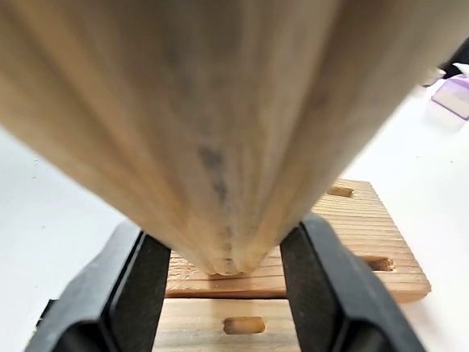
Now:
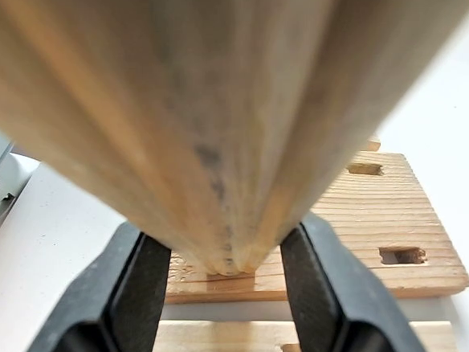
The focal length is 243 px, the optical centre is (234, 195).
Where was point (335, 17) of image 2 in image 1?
on the gripper
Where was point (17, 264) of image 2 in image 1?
out of view
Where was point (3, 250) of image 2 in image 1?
out of view
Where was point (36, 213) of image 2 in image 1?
out of view
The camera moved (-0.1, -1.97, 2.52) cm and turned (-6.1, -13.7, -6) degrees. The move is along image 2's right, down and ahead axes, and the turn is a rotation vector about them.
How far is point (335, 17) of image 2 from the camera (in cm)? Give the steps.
In image 1: it moves with the camera, so can't triangulate
Depth: about 3.3 cm
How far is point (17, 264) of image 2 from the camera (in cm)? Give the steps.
In image 1: out of view, so can't triangulate
Depth: about 18.2 cm
